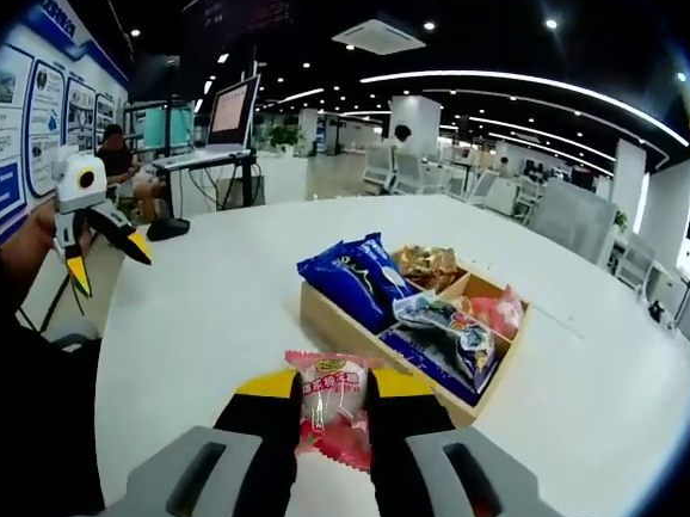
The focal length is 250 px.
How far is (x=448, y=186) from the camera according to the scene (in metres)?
3.224

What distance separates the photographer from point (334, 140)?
16.178ft

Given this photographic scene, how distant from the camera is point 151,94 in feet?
3.023

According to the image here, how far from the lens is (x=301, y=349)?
0.753 ft

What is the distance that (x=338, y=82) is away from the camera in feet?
14.601

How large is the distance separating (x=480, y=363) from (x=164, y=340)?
0.289m

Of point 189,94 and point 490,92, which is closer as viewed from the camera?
point 189,94

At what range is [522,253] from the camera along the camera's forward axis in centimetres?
53.7

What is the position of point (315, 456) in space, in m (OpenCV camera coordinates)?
(-0.019, 0.139, 0.135)

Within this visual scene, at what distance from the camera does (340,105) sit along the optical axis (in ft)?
15.918

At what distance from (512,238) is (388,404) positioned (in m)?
0.766

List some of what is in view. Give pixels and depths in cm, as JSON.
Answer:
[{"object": "dark blue packet", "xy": [447, 325], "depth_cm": 17.4}, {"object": "large blue Oreo packet", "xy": [357, 279], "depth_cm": 23.4}, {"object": "red packet", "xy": [498, 311], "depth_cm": 22.0}, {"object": "brown nut packet", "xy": [429, 266], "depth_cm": 28.7}, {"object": "pink marshmallow packet", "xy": [333, 420], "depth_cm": 8.5}]

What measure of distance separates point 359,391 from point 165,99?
176.2 centimetres

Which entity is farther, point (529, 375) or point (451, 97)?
point (451, 97)

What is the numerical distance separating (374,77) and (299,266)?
531.4 cm

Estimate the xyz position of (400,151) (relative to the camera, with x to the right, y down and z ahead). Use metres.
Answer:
(0.657, -1.252, 2.706)

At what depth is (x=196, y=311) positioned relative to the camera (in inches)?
9.98

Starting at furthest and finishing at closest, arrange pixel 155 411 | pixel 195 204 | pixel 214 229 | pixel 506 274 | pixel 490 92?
pixel 490 92 → pixel 195 204 → pixel 214 229 → pixel 506 274 → pixel 155 411
